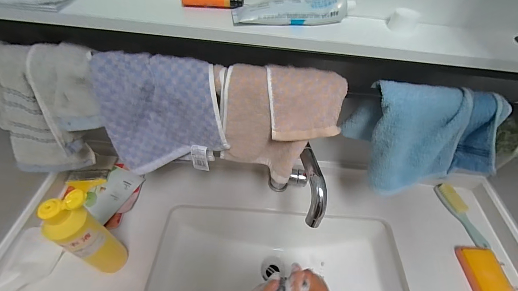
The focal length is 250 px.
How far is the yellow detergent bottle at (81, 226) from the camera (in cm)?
38.7
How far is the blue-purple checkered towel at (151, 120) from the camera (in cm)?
38.3
